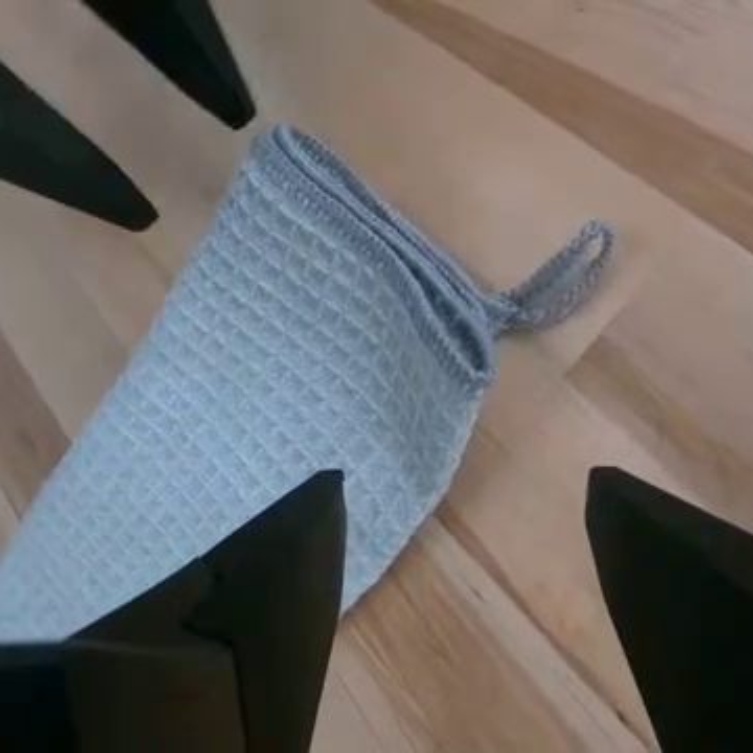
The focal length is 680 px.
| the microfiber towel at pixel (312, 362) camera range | 6.7 inches |
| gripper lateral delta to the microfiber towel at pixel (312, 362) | Left by 1.4 inches |
